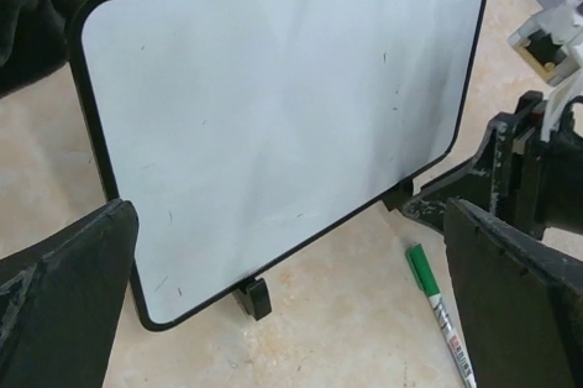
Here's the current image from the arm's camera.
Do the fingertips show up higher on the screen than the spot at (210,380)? yes
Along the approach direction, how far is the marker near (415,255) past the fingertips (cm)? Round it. 13 cm
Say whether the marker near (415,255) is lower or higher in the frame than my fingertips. lower
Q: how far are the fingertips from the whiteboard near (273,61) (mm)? 146 mm
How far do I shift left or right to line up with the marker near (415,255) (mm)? 104 mm right
